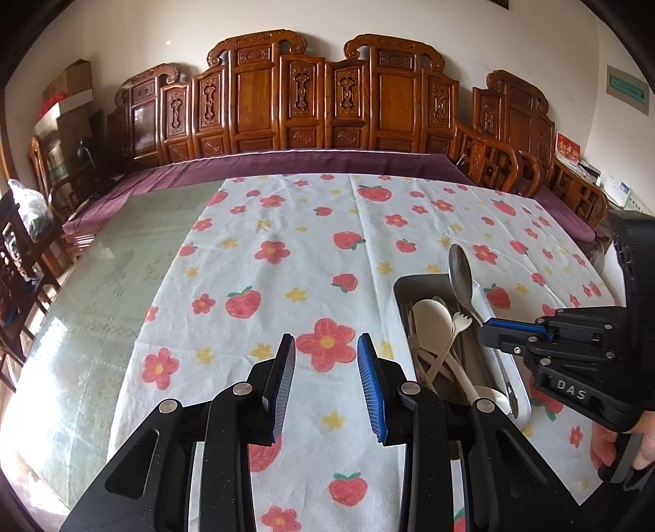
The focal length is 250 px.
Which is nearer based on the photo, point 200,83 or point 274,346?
point 274,346

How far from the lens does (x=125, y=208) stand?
1.796 feet

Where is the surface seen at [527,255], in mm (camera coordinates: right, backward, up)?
(426, -411, 49)

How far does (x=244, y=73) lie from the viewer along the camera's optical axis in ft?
2.947

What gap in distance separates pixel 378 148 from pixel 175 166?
1057 millimetres

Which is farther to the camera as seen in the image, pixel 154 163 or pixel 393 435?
pixel 154 163

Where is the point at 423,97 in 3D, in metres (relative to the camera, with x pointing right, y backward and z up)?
(0.485, -0.960, 0.916)

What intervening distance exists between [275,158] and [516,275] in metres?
1.014

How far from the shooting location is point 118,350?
0.845 feet

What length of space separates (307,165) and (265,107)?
0.455 metres

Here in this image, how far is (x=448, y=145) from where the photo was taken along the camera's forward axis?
1093 millimetres

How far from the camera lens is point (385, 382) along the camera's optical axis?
0.088 metres

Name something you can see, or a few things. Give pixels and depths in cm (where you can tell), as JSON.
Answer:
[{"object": "glass-topped table", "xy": [123, 270]}, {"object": "tablecloth", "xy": [319, 254], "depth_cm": 39.5}, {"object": "tray", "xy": [414, 287], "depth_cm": 29.9}, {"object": "held spoon", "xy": [461, 270], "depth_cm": 17.6}]

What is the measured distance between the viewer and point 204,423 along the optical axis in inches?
2.64

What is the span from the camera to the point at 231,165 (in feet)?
3.203

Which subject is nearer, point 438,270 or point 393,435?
point 393,435

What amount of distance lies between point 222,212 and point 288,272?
24.4cm

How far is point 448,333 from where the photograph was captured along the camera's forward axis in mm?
261
